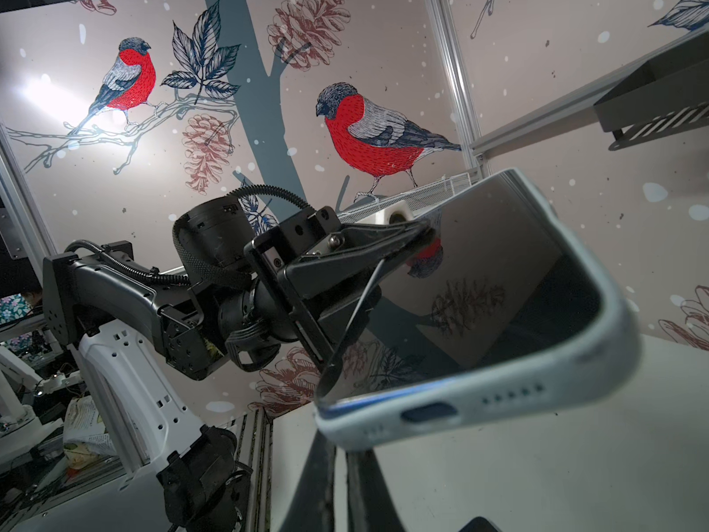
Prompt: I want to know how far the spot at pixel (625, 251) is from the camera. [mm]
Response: approximately 577 mm

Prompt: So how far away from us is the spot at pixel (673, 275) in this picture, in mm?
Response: approximately 521 mm

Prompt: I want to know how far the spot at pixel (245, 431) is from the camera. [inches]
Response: approximately 26.5 in

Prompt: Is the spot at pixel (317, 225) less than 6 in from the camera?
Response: no

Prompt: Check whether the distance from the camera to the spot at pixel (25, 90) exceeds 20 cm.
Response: yes

